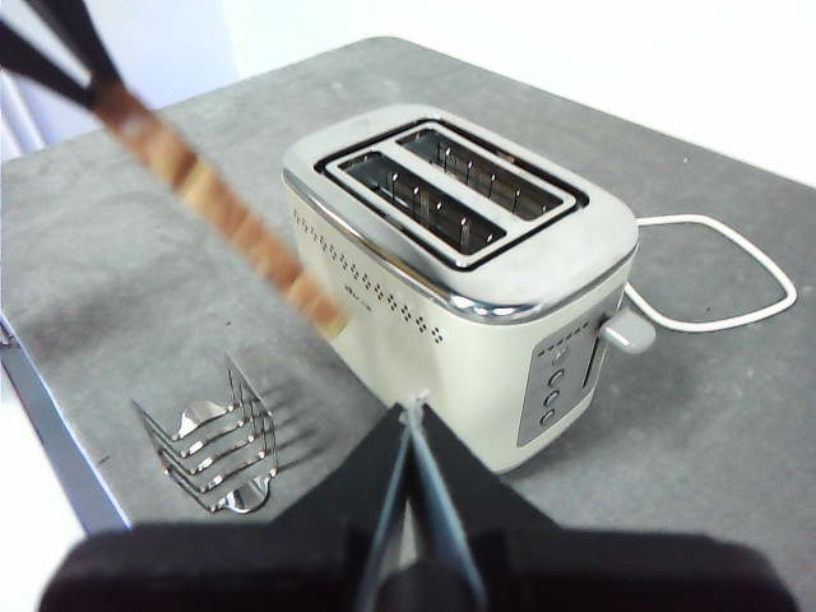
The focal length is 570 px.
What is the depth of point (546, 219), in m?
0.355
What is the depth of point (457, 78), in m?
0.934
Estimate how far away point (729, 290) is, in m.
0.567
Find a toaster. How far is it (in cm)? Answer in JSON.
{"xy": [474, 260], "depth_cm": 32.8}
